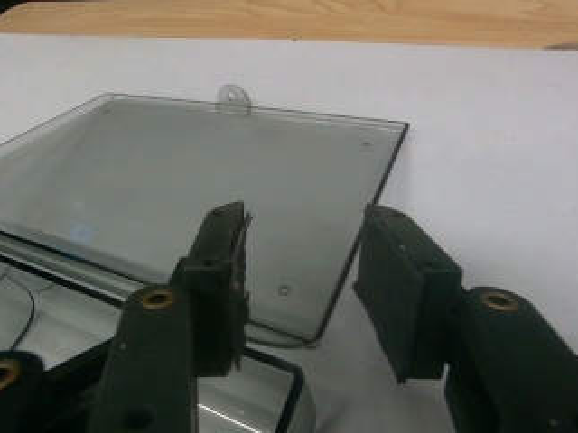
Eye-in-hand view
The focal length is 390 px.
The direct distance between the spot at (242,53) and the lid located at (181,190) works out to 11 centimeters.
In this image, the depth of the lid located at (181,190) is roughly 18 centimeters.
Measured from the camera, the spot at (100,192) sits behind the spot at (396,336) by 11 centimeters.
